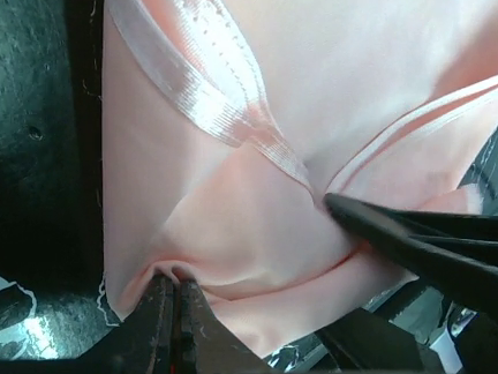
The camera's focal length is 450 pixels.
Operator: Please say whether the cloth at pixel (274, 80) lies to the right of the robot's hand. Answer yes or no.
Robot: yes
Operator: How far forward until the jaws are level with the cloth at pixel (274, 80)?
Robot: 1.9in
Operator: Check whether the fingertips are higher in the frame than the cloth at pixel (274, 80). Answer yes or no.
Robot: no
